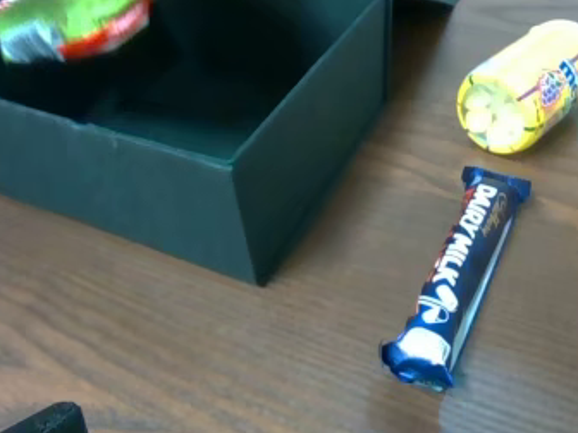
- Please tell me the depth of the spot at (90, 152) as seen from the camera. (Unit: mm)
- 265 mm.
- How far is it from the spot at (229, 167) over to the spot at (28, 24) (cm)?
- 14.0 cm.
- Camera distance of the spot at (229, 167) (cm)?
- 22.7 cm.
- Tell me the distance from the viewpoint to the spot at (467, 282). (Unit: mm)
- 243 mm.
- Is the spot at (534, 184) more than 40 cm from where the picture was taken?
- Nope.
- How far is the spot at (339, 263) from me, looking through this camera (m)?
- 0.290 m.
